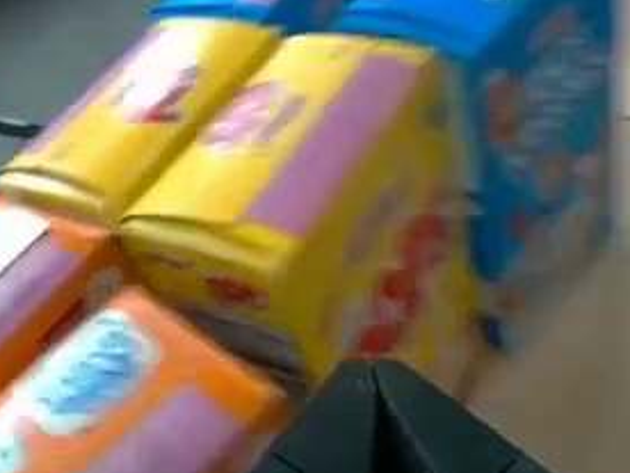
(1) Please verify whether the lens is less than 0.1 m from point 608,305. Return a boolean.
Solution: False
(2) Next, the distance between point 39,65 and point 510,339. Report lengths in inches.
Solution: About 94.6 in.
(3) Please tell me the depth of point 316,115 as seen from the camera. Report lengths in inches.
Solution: About 5.9 in.
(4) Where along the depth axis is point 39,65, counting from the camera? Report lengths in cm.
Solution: About 237.1 cm.
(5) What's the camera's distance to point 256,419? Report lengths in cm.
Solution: About 11.2 cm.
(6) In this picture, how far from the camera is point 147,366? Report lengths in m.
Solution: About 0.115 m.
